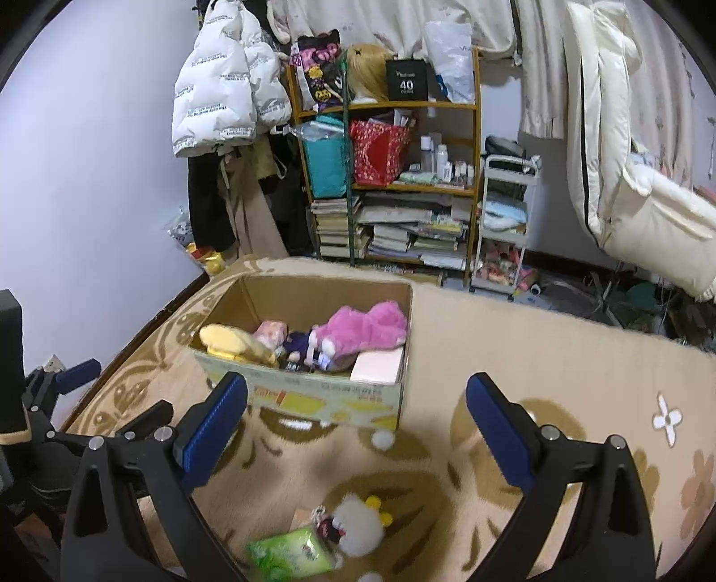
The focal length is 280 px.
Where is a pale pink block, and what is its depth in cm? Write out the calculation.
Location: (378, 365)
Endpoints: (355, 363), (400, 366)
Size in the image = sqrt((400 - 355)^2 + (366 - 363)^2) = 45 px
Actual size ≈ 5.1 cm
Depth = focal length * actual size / size in the image = 280 * 5.1 / 45 = 31.7 cm
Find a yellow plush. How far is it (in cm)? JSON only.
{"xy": [228, 343], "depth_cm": 27.1}
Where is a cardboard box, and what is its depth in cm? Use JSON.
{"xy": [313, 394], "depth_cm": 26.5}
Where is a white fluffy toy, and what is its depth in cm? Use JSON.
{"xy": [358, 522], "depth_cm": 19.2}
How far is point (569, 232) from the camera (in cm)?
102.1
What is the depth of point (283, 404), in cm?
30.1
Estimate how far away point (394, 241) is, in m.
1.138
